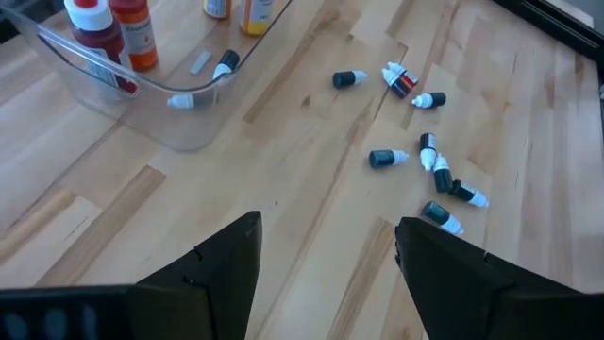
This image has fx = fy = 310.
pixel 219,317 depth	6.4 cm.
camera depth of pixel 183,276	6.1 cm.
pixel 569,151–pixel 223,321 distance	59.1 cm.
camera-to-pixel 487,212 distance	37.3 cm.
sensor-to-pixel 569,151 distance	46.8 cm.
